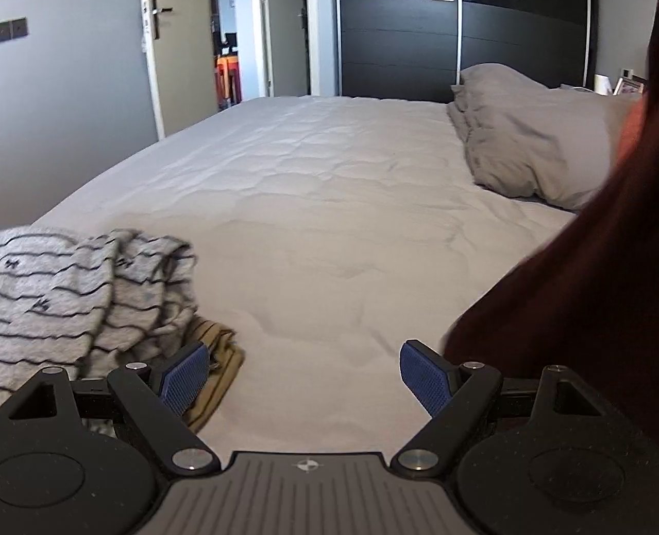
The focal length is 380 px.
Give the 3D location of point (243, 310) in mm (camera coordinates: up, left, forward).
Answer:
(-49, 96, 427)

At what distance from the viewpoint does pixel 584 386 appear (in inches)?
3.19

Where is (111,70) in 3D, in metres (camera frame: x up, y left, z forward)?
(0.995, 1.094, 1.537)

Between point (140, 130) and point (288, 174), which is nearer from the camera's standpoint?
point (288, 174)

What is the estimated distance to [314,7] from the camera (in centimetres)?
210.5

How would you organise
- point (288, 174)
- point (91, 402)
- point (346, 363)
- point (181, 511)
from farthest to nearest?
1. point (288, 174)
2. point (346, 363)
3. point (91, 402)
4. point (181, 511)

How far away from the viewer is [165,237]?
0.318 meters

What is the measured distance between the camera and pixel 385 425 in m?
0.307

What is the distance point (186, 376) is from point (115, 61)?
2.072 meters

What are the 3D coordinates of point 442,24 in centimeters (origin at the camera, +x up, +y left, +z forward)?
(156.0, -75.7, 206.1)

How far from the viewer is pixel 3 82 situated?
99.0 cm

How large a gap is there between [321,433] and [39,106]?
5.707 ft

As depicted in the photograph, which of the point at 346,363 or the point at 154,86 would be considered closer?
the point at 346,363

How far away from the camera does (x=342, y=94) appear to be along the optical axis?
2.474 meters

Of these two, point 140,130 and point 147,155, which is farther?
point 140,130

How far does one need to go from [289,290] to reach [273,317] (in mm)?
51

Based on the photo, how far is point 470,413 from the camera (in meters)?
0.076

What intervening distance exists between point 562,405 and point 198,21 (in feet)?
9.135

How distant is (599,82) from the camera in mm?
1641

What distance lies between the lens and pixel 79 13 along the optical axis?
1.222m

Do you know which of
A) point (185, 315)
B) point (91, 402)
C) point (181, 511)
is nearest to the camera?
point (181, 511)

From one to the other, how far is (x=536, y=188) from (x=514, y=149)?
115 mm

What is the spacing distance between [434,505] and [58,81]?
1.925m
